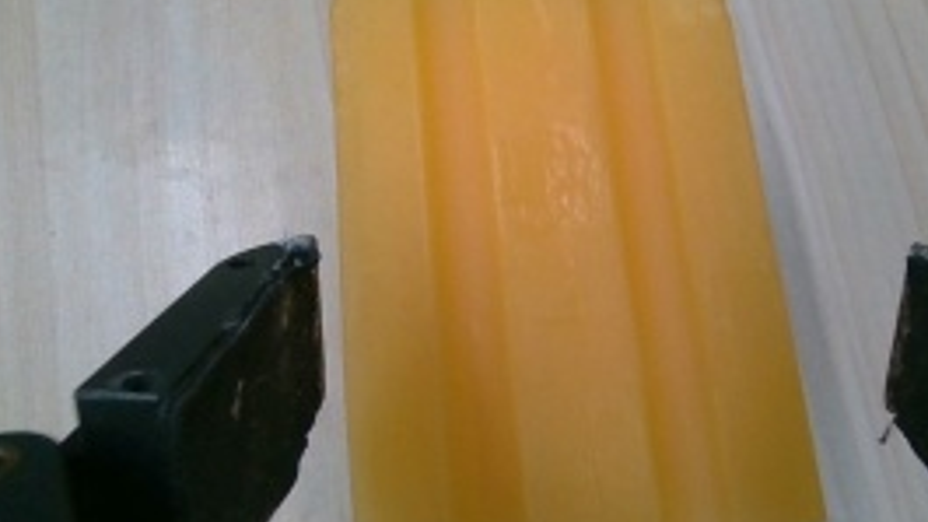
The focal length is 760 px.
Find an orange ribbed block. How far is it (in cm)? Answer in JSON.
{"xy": [579, 432], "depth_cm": 11.4}
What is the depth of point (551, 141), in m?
0.13
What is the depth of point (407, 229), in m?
0.12
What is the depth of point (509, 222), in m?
0.12
